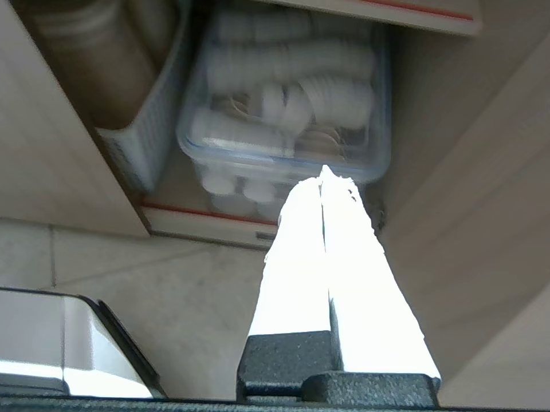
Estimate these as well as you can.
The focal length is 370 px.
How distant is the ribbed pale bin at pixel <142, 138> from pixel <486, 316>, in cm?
52 cm
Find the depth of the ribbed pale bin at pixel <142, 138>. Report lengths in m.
0.59 m
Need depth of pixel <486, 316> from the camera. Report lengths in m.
0.30 m
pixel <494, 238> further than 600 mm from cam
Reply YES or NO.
NO
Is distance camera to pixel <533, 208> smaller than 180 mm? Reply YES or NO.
NO
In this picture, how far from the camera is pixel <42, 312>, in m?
0.46 m
